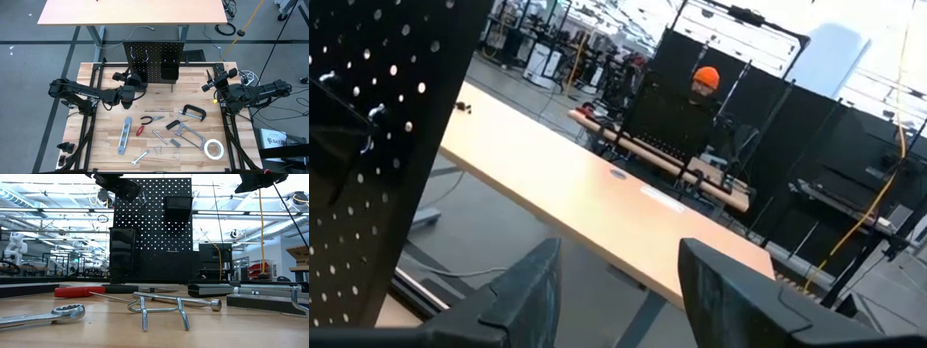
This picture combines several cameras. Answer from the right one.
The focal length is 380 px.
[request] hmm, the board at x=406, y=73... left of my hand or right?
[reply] Left
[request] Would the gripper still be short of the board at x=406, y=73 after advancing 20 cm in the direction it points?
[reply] Nope
